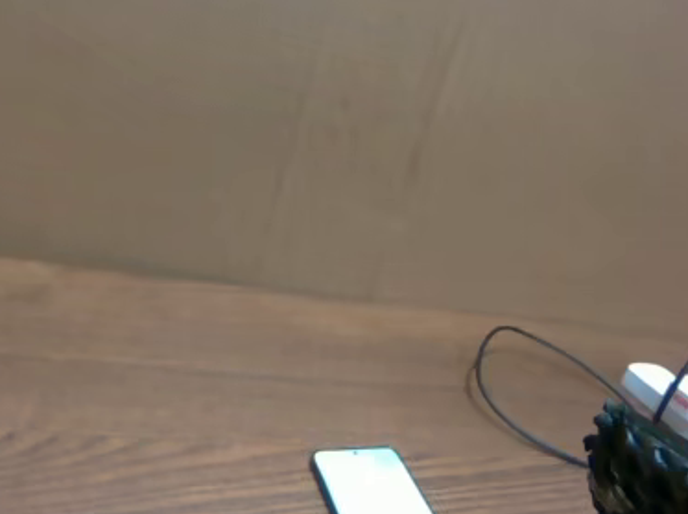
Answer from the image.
How far to go forward till I'm level with the phone? Roughly is fine.
roughly 23 cm
Where is the phone left-right relative to the gripper fingers, and how far? Roughly is fine.
right by 8 cm
Vertically, in the gripper's view, how far is the phone from the jaws' center line? Roughly is fine.
down by 30 cm
